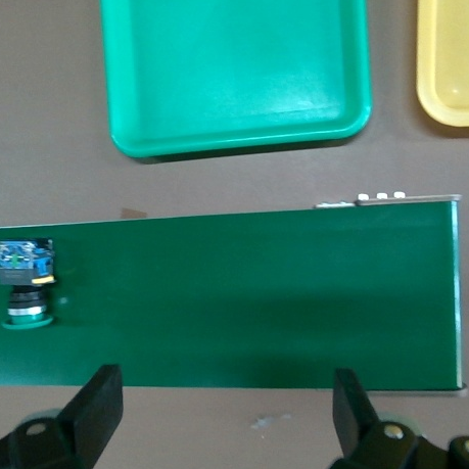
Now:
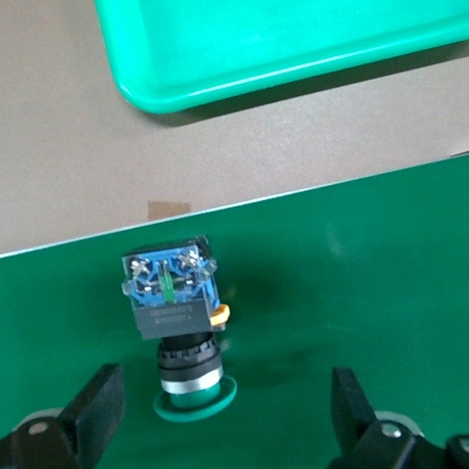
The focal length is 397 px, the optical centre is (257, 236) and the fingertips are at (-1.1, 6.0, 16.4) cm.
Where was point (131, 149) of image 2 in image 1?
[117, 174]
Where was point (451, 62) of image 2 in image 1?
[318, 149]
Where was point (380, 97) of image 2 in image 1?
[271, 164]
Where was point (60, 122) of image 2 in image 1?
[78, 151]
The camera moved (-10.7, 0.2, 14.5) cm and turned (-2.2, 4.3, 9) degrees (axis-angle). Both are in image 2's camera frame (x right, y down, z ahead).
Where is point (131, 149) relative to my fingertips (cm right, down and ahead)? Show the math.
In image 1: (117, 174)
Lens distortion: small
Without the rotation = (117, 174) rotated by (2.2, -4.3, -9) degrees = (72, 182)
Parallax in x = 72 - 131 = -59 px
Pixels from centre = 72 - 257 = -185 px
Depth = (focal length · move right - pixels from centre · move ahead) / parallax = (397 · (-10.7) - (-185) · 14.5) / (-59) = (-4247.9 - (-2682.5)) / (-59) = -1565.4 / (-59) = 26.5 cm
Right of the camera = (x - centre x) · depth / focal length = (131 - 257) · 26.5 / 397 = -8.4 cm
Down from the camera = (y - centre y) · depth / focal length = (149 - 236) · 26.5 / 397 = -5.8 cm
Offset = (right, down, depth) - fingertips = (-8.4, -5.8, 26.5) - (-1.1, 6.0, 16.4) = (-7.3, -11.8, 10.1) cm
Would closing now pinch that exact spot? no
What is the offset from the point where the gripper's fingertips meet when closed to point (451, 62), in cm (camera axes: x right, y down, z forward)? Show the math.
In image 1: (318, 149)
Lens distortion: small
Without the rotation = (318, 149) rotated by (2.2, -4.3, -9) degrees = (273, 127)
Parallax in x = 273 - 451 = -178 px
Pixels from centre = 273 - 257 = 16 px
Depth = (focal length · move right - pixels from centre · move ahead) / parallax = (397 · (-10.7) - 16 · 14.5) / (-178) = (-4247.9 - 232) / (-178) = -4479.9 / (-178) = 25.2 cm
Right of the camera ≈ 12.5 cm
Down from the camera ≈ -11.2 cm
Offset = (right, down, depth) - fingertips = (12.5, -11.2, 25.2) - (-1.1, 6.0, 16.4) = (13.6, -17.2, 8.8) cm
Would closing now pinch that exact spot? no
